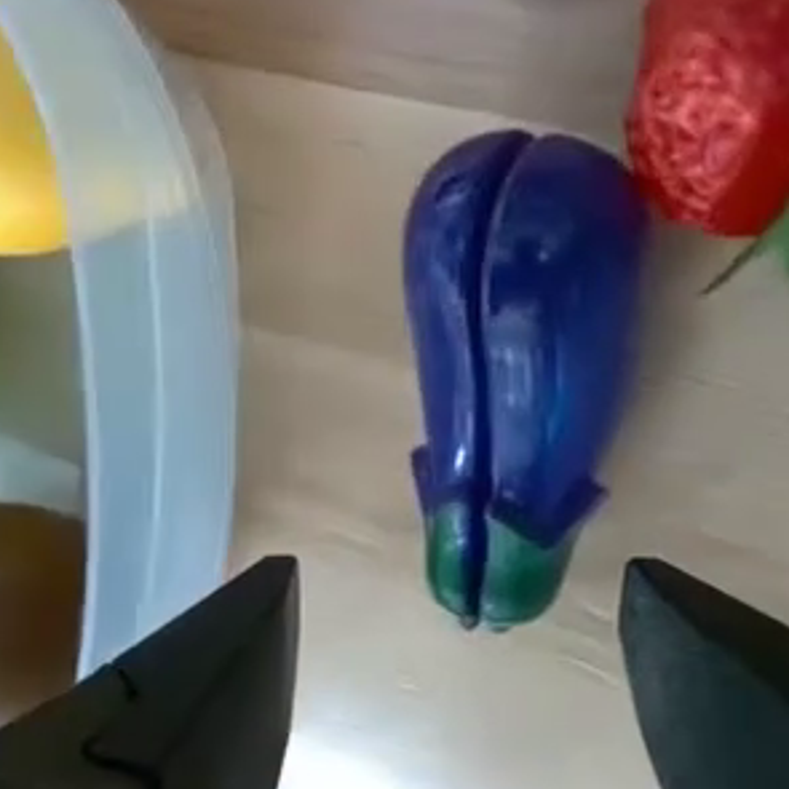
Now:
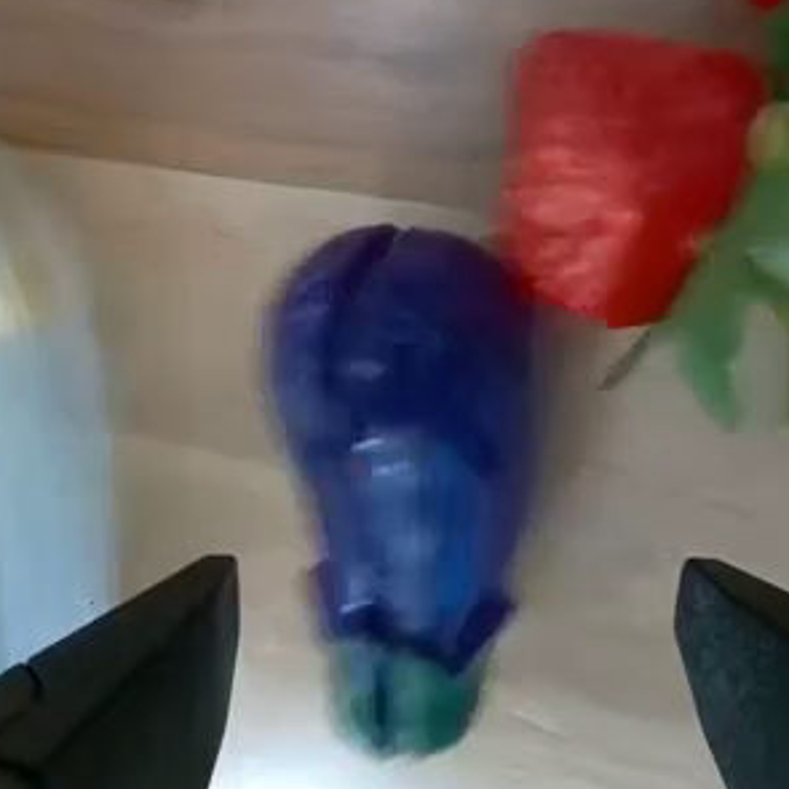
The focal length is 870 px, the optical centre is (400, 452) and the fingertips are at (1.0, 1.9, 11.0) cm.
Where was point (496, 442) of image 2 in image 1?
[602, 336]
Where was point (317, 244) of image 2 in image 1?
[452, 147]
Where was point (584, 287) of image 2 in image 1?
[705, 187]
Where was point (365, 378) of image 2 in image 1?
[497, 259]
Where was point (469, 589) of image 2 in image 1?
[567, 470]
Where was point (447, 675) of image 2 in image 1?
[538, 551]
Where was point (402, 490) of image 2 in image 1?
[517, 373]
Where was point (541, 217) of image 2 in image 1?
[673, 121]
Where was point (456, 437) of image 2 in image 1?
[568, 327]
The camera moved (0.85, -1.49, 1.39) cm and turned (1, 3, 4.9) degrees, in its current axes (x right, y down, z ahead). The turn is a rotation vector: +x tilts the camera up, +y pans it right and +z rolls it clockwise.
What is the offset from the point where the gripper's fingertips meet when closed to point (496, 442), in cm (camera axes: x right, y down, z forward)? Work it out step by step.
Match in image 1: (602, 336)
Lens distortion: small
Without the rotation = (602, 336) rotated by (-1, -3, -4.9) degrees = (544, 338)
Parallax in y = 338 - 442 = -104 px
Pixels from centre = 338 - 452 = -114 px
Depth = (focal length · move down - pixels from centre · move ahead) / parallax = (870 · (-1.49) - (-114) · 1.39) / (-104) = (-1296.3 - (-158.46)) / (-104) = -1137.84 / (-104) = 10.9 cm
Right of the camera = (x - centre x) · depth / focal length = (496 - 400) · 10.9 / 870 = 1.2 cm
Down from the camera = (y - centre y) · depth / focal length = (442 - 452) · 10.9 / 870 = -0.1 cm
Offset = (right, down, depth) - fingertips = (1.2, -0.1, 10.9) - (1.0, 1.9, 11.0) = (0.2, -2.0, -0.1) cm
Between the fingers? no
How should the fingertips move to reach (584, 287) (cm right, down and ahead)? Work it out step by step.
Match in image 1: (705, 187)
Lens distortion: small
Without the rotation = (705, 187) rotated by (-1, -3, -4.9) degrees = (631, 185)
Parallax in y = 185 - 287 = -102 px
Pixels from centre = 185 - 452 = -267 px
Depth = (focal length · move down - pixels from centre · move ahead) / parallax = (870 · (-1.49) - (-267) · 1.39) / (-102) = (-1296.3 - (-371.13)) / (-102) = -925.17 / (-102) = 9.1 cm
Right of the camera = (x - centre x) · depth / focal length = (584 - 400) · 9.1 / 870 = 1.9 cm
Down from the camera = (y - centre y) · depth / focal length = (287 - 452) · 9.1 / 870 = -1.7 cm
Offset = (right, down, depth) - fingertips = (1.9, -1.7, 9.1) - (1.0, 1.9, 11.0) = (0.9, -3.6, -1.9) cm
Between the fingers? no
